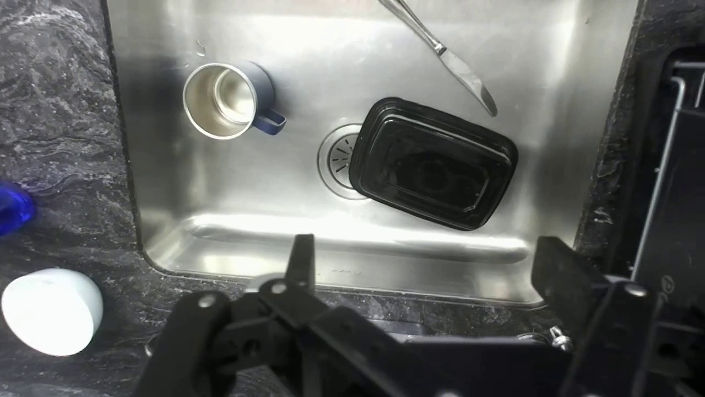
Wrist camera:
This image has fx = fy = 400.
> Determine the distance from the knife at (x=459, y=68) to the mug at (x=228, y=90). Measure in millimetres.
304 millimetres.
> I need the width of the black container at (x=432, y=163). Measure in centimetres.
14.4 centimetres.
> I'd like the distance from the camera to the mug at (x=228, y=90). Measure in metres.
0.534 metres.
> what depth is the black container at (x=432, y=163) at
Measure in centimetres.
54.2 centimetres.
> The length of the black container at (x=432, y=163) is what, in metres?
0.214 metres.
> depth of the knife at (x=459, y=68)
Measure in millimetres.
530 millimetres.
